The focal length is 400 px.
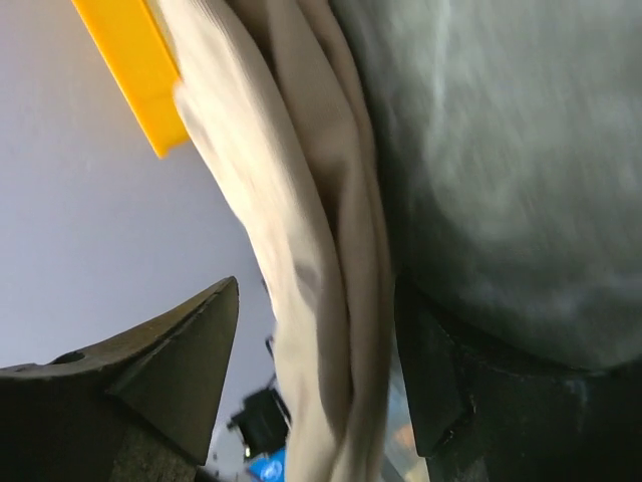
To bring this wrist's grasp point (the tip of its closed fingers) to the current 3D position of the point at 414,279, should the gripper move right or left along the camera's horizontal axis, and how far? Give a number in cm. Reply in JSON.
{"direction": "right", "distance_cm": 3.5}

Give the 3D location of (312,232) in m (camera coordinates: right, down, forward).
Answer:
(-0.005, -0.002, 0.108)

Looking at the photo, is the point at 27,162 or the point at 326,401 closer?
the point at 326,401

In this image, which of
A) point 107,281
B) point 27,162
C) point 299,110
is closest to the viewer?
point 299,110

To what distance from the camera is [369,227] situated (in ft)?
0.370

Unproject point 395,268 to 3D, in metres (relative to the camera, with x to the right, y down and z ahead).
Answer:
(0.025, 0.011, 0.146)

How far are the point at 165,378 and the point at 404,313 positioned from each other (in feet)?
0.249

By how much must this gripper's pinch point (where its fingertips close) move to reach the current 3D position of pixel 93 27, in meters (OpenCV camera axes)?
(-0.232, -0.231, 0.244)

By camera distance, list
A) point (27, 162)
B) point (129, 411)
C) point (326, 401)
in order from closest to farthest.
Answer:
point (129, 411), point (326, 401), point (27, 162)

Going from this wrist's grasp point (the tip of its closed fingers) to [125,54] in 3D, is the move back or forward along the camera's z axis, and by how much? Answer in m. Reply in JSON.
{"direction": "forward", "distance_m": 0.265}

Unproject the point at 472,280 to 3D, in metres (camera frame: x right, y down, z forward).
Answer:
(0.038, 0.011, 0.104)

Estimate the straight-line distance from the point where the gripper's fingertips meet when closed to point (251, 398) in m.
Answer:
0.480

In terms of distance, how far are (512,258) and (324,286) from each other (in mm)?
50

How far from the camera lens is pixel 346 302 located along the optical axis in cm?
11.9

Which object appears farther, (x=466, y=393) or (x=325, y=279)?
(x=325, y=279)

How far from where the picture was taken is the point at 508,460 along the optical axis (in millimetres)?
62

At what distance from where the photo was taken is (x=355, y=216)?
110 millimetres

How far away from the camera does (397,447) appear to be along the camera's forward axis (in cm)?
32.6

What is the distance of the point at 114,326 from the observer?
29.17 inches

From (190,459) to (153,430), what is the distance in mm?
26

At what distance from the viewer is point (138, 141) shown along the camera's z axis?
2.164 ft

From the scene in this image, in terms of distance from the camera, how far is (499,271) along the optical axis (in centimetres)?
9.2

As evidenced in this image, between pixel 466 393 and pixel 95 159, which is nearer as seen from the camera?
pixel 466 393

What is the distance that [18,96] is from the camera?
577 millimetres

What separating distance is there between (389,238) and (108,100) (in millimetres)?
650

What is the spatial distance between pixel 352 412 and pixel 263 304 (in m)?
0.750

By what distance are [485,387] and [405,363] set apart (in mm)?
69
